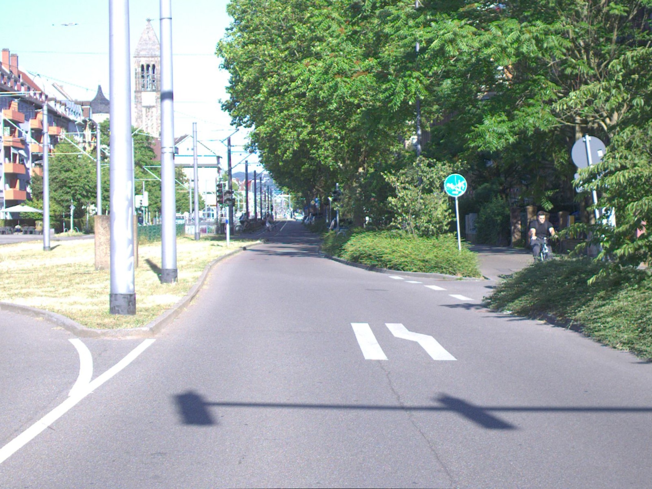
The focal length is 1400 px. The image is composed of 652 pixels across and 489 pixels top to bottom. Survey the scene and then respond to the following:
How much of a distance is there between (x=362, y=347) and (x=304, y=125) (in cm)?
5706

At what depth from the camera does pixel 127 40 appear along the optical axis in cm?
2007

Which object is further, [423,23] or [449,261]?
[423,23]

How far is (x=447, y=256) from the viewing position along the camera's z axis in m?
36.4

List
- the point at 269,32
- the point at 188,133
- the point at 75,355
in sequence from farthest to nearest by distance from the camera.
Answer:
the point at 269,32, the point at 188,133, the point at 75,355

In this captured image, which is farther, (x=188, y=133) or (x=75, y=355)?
(x=188, y=133)

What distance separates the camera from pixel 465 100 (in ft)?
138

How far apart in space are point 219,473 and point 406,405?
3.49 m

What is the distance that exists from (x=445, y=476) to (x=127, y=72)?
1255cm

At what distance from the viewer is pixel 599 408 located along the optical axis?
462 inches

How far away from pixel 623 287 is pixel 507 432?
30.0 feet

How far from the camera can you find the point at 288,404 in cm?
1174

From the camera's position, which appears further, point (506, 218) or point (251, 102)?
point (251, 102)

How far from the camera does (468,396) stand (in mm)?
12407

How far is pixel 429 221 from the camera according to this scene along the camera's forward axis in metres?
40.5

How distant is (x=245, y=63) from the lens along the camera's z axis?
77.0m

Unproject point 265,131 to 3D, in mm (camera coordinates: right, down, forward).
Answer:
(-3246, -6012, 74642)

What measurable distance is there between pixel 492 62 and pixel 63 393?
2834 centimetres

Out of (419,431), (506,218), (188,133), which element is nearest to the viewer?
(419,431)

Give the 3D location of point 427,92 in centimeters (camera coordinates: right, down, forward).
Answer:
(342, -509, 4701)

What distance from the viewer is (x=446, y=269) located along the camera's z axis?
119ft

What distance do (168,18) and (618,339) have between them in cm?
1584

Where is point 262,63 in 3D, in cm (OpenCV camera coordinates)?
(-333, -937, 7280)
